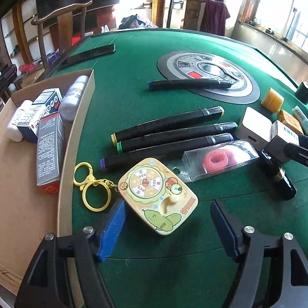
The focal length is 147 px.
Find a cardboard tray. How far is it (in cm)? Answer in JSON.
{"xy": [75, 133], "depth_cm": 13.1}
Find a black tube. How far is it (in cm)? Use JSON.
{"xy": [279, 176], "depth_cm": 13.6}
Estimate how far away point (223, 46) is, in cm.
39.1
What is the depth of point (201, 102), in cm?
20.3
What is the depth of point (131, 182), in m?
0.117
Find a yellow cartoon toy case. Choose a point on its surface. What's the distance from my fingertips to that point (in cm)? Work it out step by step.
Where the fingertips would meet: pixel (168, 199), depth ≈ 13.1 cm
Yellow cartoon toy case: pixel (158, 193), depth ≈ 11.4 cm
Forward = object depth - fingertip depth = 11.4 - 13.1 = -1.7 cm
Right of the fingertips ≈ -0.8 cm
Down from the fingertips ≈ -0.9 cm
Total distance = √(forward² + right² + down²) = √((-1.7)² + (-0.8)² + (-0.9)²) = 2.1 cm
